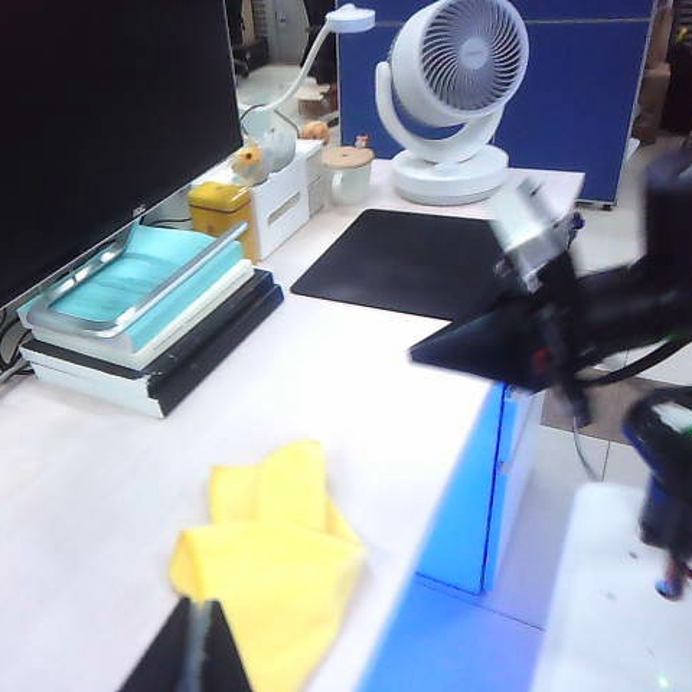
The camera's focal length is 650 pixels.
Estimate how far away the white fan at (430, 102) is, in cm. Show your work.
Actual size: about 22.2 cm
Edge pixels: (376, 102), (506, 102)
Size in the image = 506 - 376 = 130 px
Distance from the camera = focal length * actual size / size in the image = 650 * 22.2 / 130 = 111.0 cm
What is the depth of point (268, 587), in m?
0.522
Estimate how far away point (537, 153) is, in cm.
267.8
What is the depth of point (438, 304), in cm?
89.4
